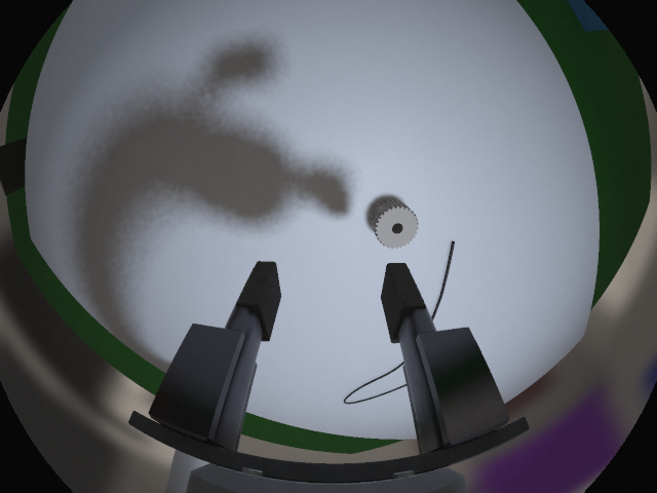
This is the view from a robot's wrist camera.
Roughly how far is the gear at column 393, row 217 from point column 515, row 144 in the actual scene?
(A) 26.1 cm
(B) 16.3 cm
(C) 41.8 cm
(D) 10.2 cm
B
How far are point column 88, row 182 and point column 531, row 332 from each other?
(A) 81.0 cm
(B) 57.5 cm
A
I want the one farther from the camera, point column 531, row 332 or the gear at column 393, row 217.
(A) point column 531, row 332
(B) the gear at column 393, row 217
A
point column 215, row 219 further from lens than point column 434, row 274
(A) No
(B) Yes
A
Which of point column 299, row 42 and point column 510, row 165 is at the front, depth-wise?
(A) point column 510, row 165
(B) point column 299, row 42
B
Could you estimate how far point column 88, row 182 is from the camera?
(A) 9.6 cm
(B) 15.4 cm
B
